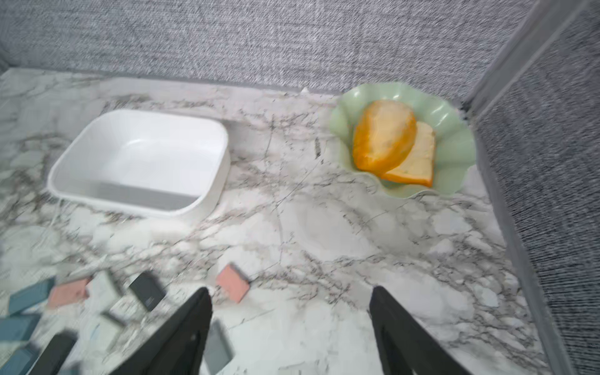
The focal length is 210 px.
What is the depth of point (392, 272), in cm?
29.8
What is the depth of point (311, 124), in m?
0.436
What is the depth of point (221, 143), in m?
0.378
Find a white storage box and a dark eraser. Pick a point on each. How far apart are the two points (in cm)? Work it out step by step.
White storage box: at (144, 163), depth: about 39.5 cm
Dark eraser: at (144, 287), depth: about 28.4 cm
Difference in the image plane: about 18.2 cm
Depth difference = 39.5 - 28.4 = 11.1 cm
Distance = sqrt(difference in the image plane^2 + depth difference^2) = sqrt(18.2^2 + 11.1^2) = 21.3 cm
